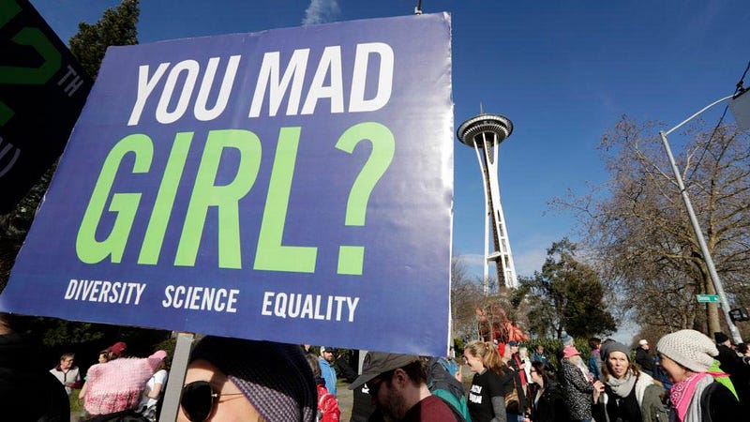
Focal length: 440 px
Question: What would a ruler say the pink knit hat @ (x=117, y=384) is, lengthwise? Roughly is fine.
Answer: around 0.3 m

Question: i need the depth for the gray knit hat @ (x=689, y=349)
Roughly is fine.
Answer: around 1.6 m

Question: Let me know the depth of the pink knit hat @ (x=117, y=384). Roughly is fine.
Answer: around 1.6 m

